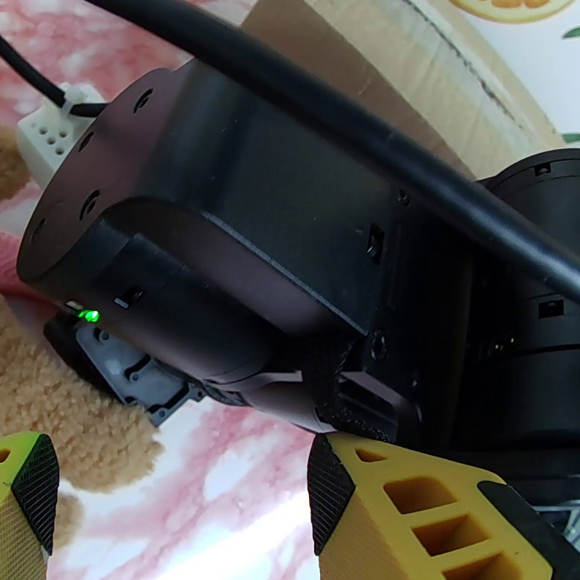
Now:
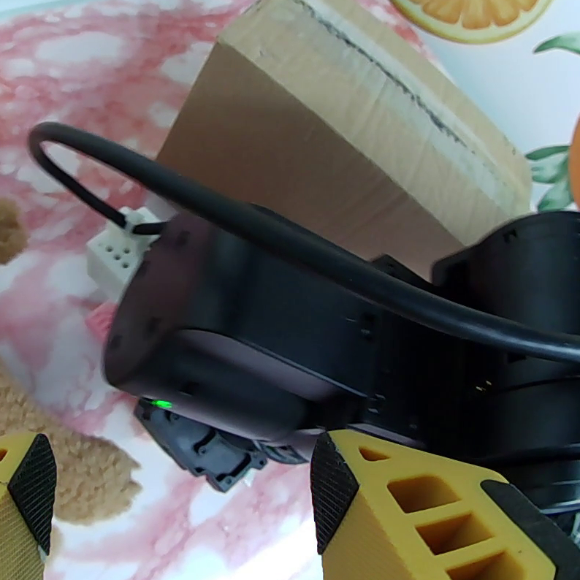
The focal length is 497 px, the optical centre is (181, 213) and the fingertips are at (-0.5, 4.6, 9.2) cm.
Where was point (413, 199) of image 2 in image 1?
[466, 166]
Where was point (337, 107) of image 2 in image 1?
[395, 62]
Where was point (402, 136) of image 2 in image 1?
[456, 101]
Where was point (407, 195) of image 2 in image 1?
[460, 162]
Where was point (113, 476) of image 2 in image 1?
[136, 437]
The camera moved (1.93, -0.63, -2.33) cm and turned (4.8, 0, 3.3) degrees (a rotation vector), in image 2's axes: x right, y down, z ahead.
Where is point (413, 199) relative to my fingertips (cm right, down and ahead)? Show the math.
Match in image 1: (466, 166)
Lens distortion: too large to triangulate
Depth ≈ 24.3 cm
Right of the camera ≈ 12.4 cm
Down from the camera ≈ -0.8 cm
From the fingertips = (right, down, depth) - fingertips = (12.4, -0.8, 24.3) - (-0.5, 4.6, 9.2) = (12.9, -5.4, 15.1) cm
Between the fingers? no
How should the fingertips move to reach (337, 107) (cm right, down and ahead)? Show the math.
Match in image 1: (395, 62)
Lens distortion: too large to triangulate
Depth ≈ 24.7 cm
Right of the camera ≈ 8.2 cm
Down from the camera ≈ -5.6 cm
From the fingertips = (right, down, depth) - fingertips = (8.2, -5.6, 24.7) - (-0.5, 4.6, 9.2) = (8.7, -10.2, 15.5) cm
Between the fingers? no
